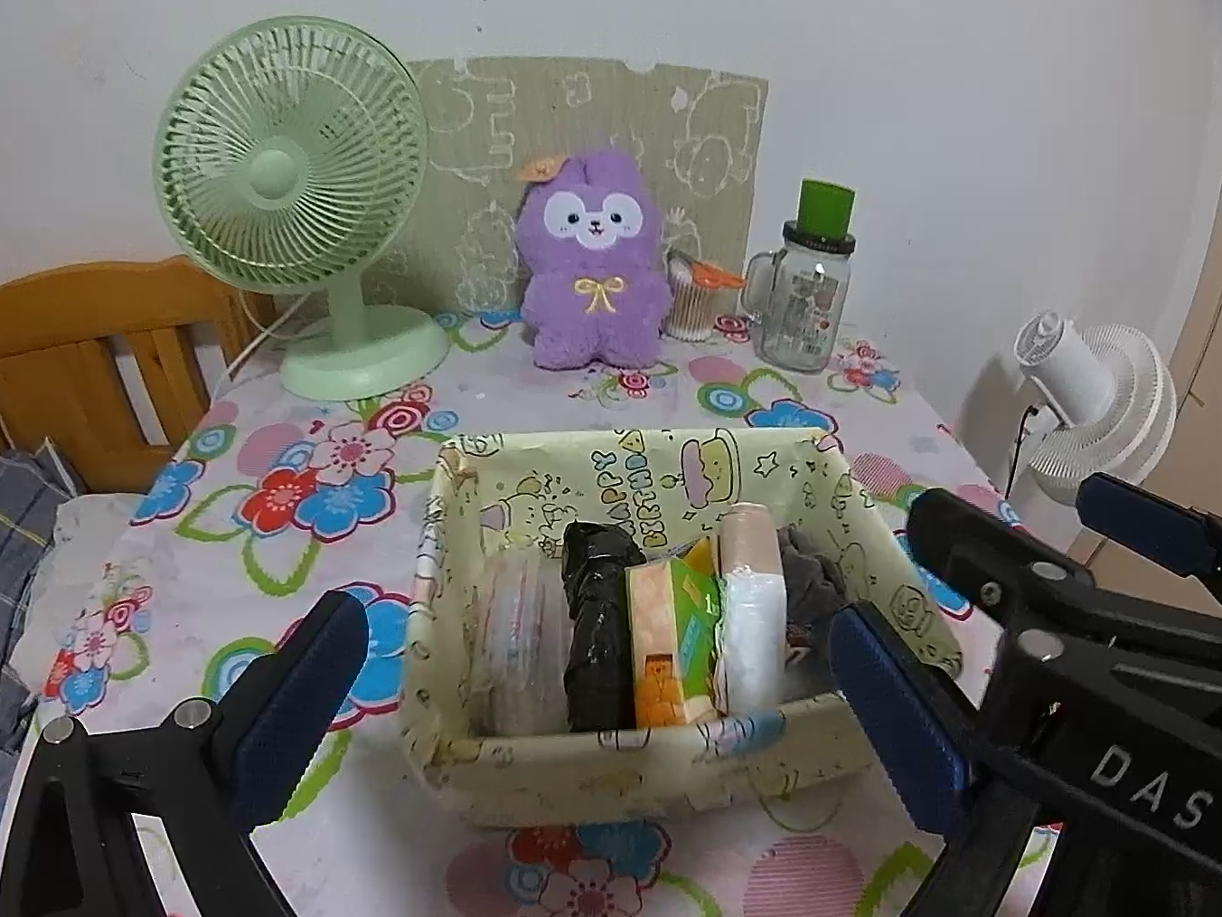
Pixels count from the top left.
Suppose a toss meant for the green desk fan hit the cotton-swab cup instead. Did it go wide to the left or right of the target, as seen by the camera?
right
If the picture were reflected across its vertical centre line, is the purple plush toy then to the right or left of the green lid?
right
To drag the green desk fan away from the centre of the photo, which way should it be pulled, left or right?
left
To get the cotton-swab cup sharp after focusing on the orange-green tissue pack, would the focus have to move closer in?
no
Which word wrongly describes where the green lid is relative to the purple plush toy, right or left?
left
